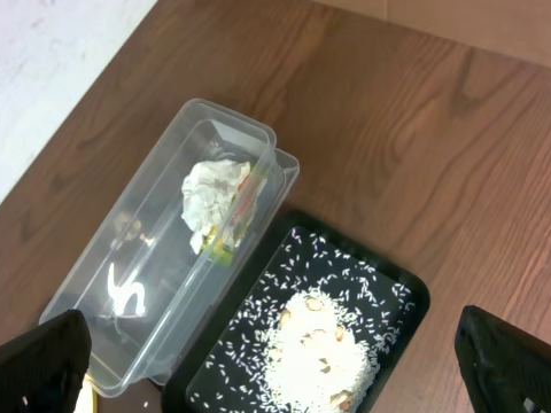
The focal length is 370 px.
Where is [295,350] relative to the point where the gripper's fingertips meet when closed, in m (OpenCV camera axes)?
(0.025, 0.126, 0.321)

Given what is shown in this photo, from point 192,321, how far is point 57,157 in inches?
15.36

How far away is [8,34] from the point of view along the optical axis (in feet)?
1.657

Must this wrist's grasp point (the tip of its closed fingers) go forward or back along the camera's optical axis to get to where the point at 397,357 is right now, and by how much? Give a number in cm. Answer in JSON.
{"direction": "forward", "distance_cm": 29.4}

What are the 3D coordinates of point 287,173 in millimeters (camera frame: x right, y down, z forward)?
(15, -41, 464)

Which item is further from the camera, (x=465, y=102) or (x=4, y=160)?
(x=4, y=160)

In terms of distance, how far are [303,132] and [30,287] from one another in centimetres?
45.9

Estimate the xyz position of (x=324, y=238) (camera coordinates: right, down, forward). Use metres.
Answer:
(0.058, 0.038, 0.449)

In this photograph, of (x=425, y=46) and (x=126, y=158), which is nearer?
(x=425, y=46)

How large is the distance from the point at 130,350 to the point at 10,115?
40.5 cm

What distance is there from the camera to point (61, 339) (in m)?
0.084

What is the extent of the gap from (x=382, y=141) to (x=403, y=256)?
0.148 meters

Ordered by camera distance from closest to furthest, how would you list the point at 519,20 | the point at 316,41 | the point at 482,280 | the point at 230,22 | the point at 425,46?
1. the point at 482,280
2. the point at 519,20
3. the point at 425,46
4. the point at 316,41
5. the point at 230,22

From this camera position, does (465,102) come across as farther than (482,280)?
Yes

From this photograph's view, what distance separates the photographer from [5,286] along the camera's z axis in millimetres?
552

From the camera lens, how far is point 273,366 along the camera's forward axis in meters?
0.416

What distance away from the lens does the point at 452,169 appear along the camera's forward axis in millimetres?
440

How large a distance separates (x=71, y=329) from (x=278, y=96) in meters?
0.490

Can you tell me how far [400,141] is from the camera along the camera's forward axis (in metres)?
0.468

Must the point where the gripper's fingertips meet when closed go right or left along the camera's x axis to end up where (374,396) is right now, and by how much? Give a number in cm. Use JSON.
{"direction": "right", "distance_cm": 10.4}

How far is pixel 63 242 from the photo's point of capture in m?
0.551

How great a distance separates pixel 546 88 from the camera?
44.4cm

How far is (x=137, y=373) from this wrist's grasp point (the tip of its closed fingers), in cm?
33.4

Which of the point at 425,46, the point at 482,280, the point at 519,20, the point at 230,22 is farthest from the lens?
the point at 230,22

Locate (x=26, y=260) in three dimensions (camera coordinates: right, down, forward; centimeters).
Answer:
(-38.1, 8.4, 55.7)

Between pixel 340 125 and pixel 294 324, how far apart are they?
26.0 centimetres

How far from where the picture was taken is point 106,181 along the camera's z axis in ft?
1.864
